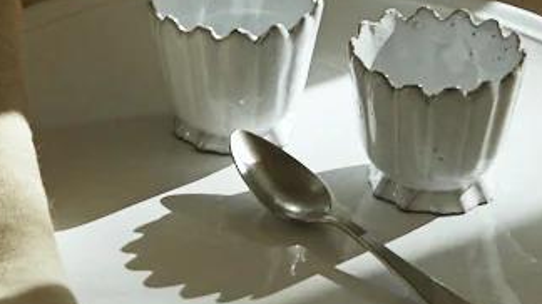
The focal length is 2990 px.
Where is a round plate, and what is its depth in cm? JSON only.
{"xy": [315, 289], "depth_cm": 112.1}
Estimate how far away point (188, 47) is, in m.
1.191
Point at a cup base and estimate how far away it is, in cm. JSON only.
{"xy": [429, 196], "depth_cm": 117.6}
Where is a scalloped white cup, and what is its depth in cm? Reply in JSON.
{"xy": [434, 104], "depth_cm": 115.3}
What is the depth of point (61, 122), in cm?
122.7
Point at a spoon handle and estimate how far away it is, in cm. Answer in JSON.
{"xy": [424, 284], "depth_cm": 111.1}
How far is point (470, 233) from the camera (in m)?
1.164
